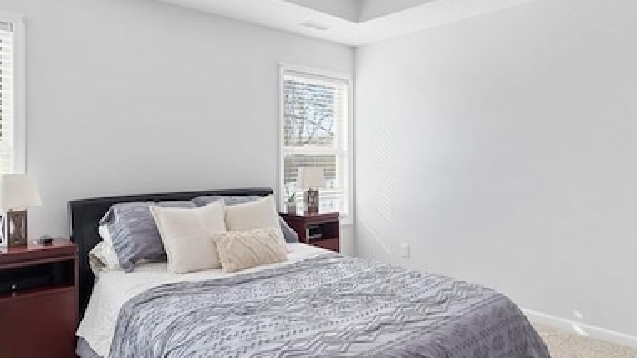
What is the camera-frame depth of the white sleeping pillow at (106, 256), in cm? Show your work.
Edges: (100, 241), (114, 271)
Real size across the line of sight ≈ 20.7 cm
Apparent size = √((114 − 100)² + (271 − 241)²) = 33 px
Focal length ≈ 480 px
Depth = focal length × real size ÷ apparent size = 480 × 20.7 ÷ 33 = 301.1 cm
